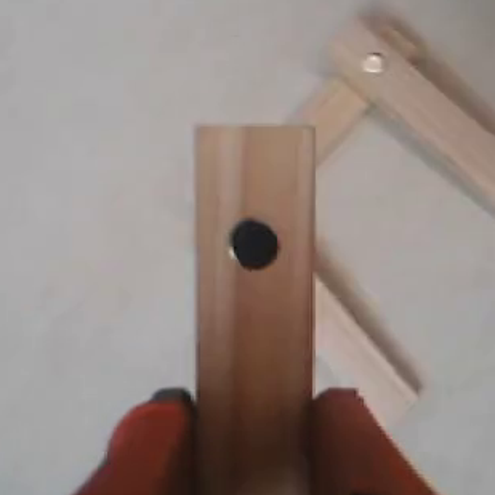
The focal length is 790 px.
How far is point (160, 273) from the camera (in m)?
0.287
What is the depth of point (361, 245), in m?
0.284
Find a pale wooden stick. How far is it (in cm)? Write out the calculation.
Location: (257, 172)
Edge pixels: (197, 391), (311, 391)
Span in the image = 311 − 197 = 114 px
Real span ≈ 1.6 cm
Distance = focal length × real span ÷ span in the image = 790 × 1.6 ÷ 114 = 11.1 cm
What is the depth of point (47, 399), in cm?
28.0
